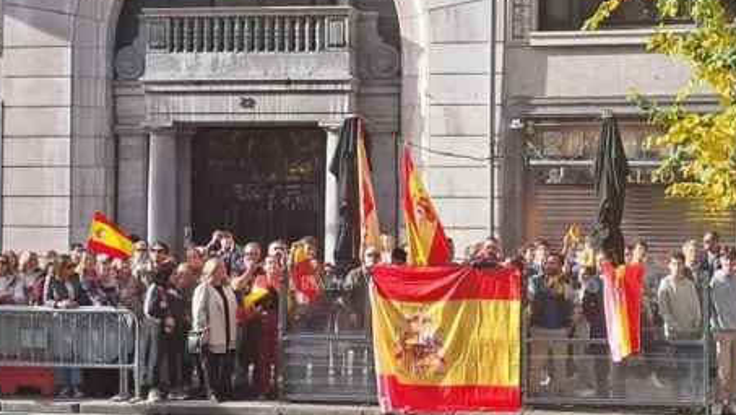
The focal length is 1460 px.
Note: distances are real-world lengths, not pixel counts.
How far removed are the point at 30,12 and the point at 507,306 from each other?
458 inches

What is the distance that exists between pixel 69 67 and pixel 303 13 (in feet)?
12.7

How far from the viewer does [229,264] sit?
65.1ft

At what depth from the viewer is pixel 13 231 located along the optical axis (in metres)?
23.9

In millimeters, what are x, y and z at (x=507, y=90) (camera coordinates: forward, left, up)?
(22002, -2102, 1762)

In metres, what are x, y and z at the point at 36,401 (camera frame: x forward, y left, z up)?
(16.78, 3.67, -2.16)

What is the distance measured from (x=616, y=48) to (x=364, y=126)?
4.06 m

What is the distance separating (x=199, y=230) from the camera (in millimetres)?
24053

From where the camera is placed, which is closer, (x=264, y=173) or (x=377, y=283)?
(x=377, y=283)

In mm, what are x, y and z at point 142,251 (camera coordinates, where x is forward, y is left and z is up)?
(19211, 2879, -567)

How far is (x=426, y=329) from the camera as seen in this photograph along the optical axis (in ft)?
51.4

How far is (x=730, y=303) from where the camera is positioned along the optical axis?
15504 mm

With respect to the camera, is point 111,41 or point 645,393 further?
point 111,41

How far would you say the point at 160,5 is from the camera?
2430 cm

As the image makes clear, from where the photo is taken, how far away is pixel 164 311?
17.0 metres

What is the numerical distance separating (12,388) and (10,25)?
8448 mm

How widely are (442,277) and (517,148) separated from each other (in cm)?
669

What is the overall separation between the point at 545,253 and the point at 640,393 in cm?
314

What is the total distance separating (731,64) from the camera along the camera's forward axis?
609 inches

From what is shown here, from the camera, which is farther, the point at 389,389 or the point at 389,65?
the point at 389,65

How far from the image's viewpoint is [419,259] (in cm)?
1773
